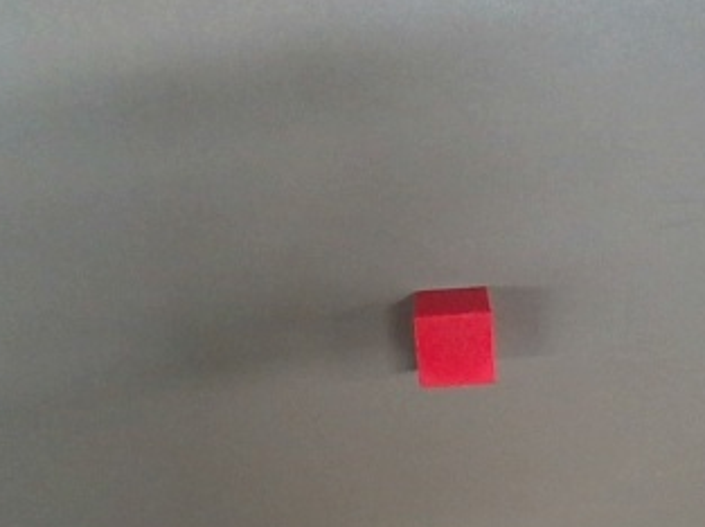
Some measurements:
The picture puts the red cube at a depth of 15 inches.
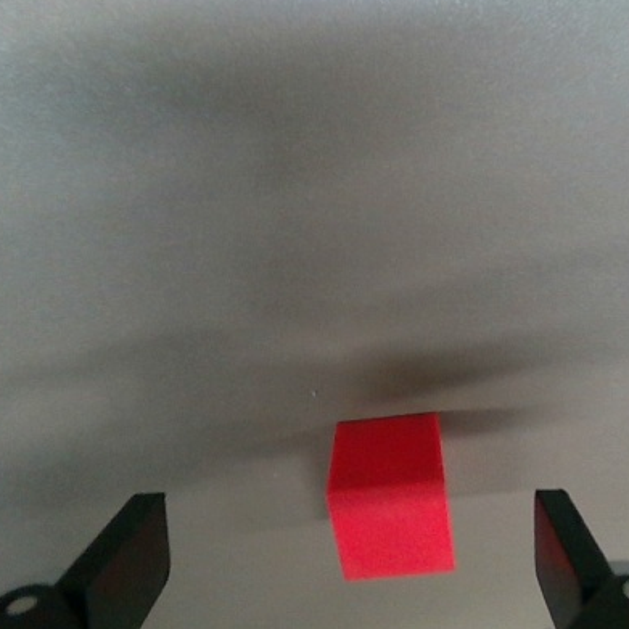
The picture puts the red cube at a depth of 7 inches.
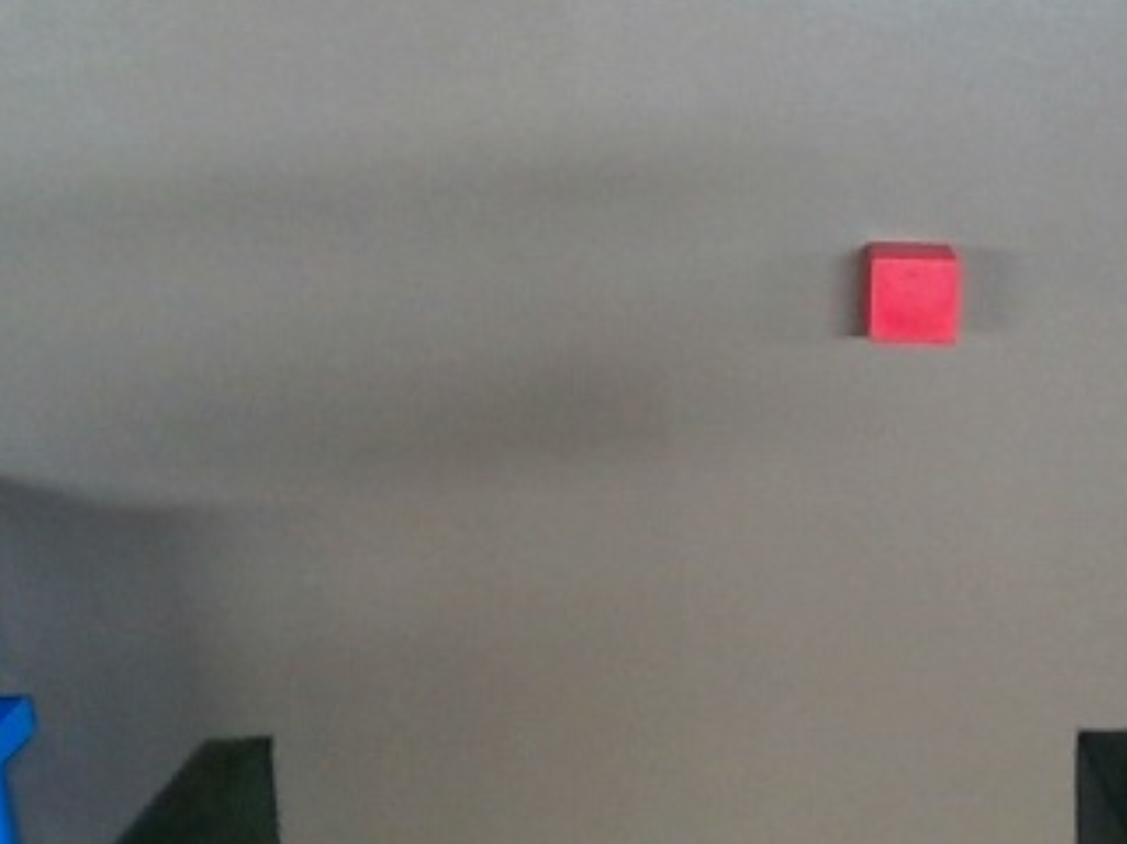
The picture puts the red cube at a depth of 22 inches.
